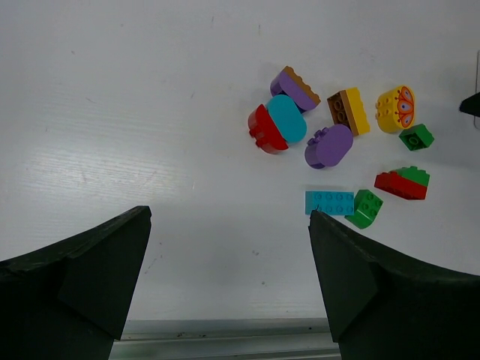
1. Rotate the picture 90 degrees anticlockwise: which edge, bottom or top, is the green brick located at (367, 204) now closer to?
Top.
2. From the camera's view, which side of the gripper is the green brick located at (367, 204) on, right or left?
Right.
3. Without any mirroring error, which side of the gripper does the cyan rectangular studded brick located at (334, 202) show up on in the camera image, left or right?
Right.
